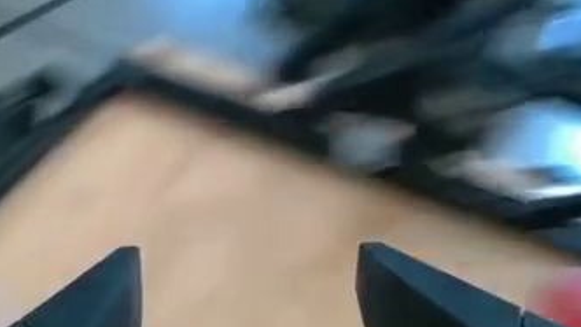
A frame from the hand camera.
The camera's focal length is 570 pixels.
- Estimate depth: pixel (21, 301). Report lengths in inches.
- 14.8 inches from the camera.
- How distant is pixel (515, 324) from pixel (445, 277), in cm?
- Looks like 1.7 centimeters.
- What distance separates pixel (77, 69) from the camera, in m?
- About 2.212 meters from the camera.
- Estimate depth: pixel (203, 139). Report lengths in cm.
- Roughly 62.2 centimeters.
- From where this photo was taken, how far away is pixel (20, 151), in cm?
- 48.1 centimeters, roughly.
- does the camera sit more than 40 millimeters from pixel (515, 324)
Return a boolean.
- True
